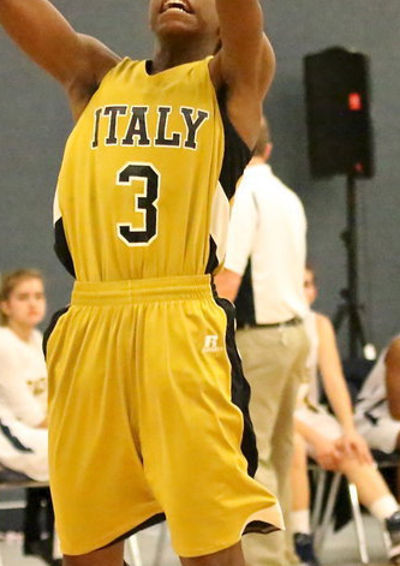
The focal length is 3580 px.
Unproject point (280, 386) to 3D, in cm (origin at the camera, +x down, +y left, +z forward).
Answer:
(40, -31, 1377)

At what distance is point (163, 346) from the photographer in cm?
717

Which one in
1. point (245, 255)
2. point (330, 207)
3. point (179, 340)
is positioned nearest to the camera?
point (179, 340)

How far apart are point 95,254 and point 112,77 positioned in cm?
49

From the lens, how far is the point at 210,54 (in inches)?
311

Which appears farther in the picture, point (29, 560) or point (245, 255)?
point (29, 560)

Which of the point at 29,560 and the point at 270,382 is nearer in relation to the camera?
the point at 270,382

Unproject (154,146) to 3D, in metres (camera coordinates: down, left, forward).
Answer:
(-0.28, 0.09, 7.31)

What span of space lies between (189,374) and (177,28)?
898mm

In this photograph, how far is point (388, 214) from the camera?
70.6 feet

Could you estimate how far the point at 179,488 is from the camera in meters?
7.05

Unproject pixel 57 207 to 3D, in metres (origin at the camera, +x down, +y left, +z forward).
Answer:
(-0.16, 0.30, 7.60)

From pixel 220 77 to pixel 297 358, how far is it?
641 cm

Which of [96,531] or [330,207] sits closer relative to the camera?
[96,531]

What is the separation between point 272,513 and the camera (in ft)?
23.9

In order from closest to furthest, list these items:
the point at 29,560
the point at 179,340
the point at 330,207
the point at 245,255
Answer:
1. the point at 179,340
2. the point at 245,255
3. the point at 29,560
4. the point at 330,207

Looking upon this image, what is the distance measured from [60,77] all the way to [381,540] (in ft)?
37.0

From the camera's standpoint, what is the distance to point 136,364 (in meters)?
7.22

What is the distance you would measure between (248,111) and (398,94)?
1428 centimetres

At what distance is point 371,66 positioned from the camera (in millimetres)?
21579

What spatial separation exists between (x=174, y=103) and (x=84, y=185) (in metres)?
0.25

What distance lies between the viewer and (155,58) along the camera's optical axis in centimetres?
791

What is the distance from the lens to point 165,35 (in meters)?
7.72
